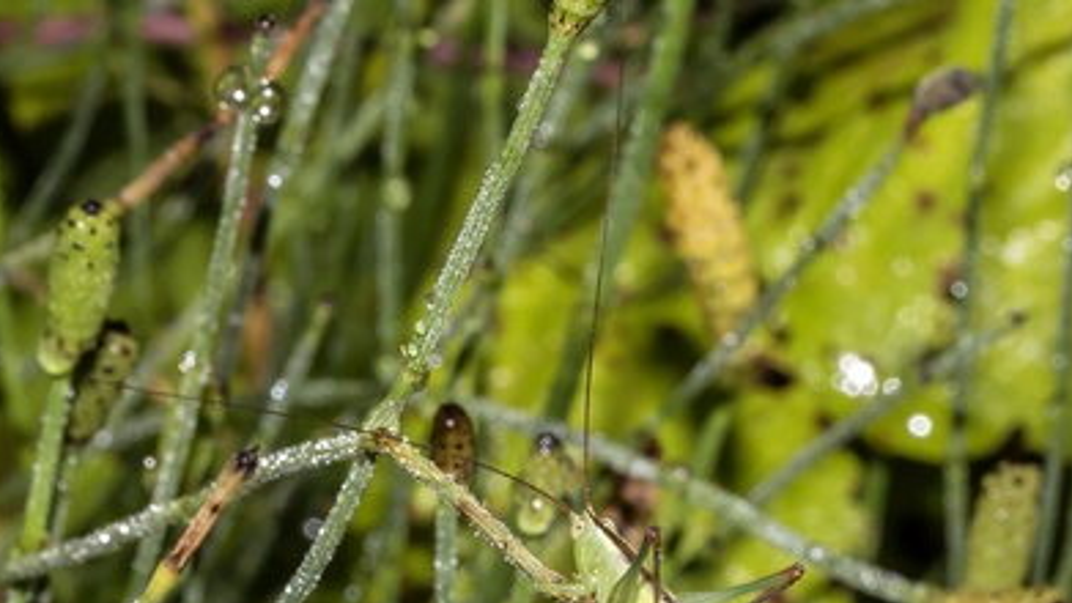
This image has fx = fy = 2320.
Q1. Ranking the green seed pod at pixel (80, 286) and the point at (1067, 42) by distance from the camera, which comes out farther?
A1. The point at (1067, 42).

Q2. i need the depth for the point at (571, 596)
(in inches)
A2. 5.0 in.

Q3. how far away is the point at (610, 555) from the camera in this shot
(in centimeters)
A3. 12.8 cm.

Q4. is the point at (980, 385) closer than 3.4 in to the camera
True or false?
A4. False.

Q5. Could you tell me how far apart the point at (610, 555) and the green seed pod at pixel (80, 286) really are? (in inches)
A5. 1.3 in.

